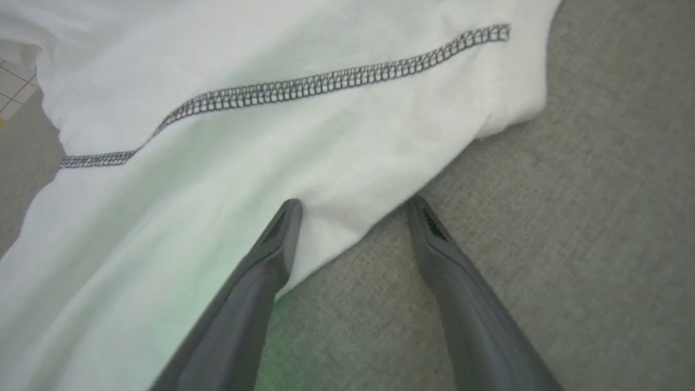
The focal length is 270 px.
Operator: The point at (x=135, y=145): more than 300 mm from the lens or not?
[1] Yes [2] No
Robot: 2
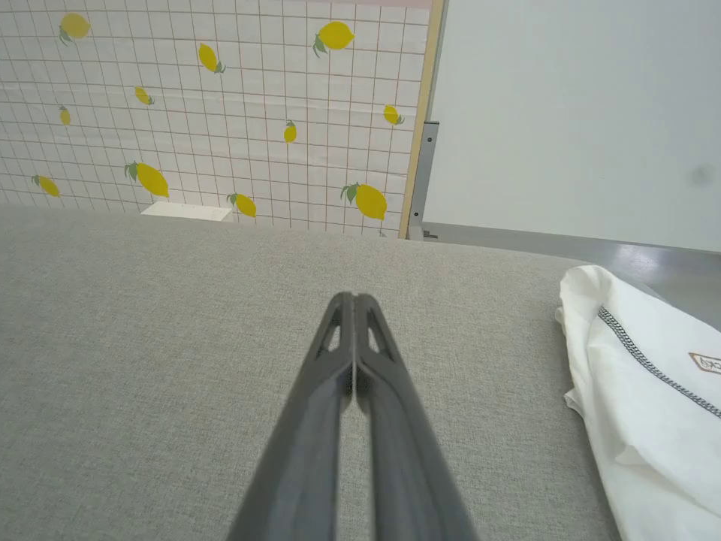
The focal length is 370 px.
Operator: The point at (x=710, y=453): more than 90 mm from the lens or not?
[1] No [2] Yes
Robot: 2
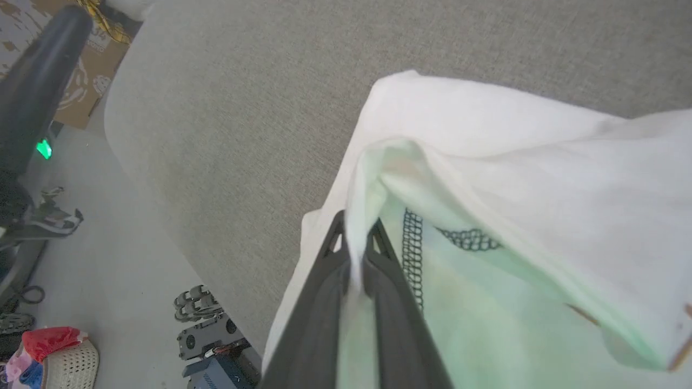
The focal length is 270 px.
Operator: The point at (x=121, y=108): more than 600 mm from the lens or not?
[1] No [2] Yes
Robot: 1
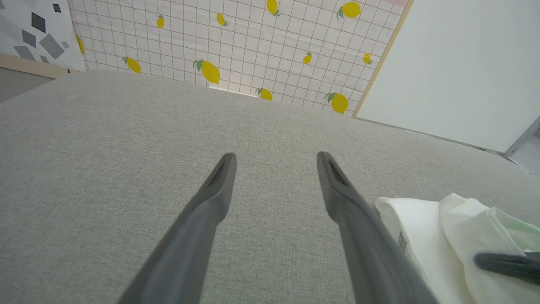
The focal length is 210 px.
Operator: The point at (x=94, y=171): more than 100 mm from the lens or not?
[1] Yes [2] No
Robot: 1
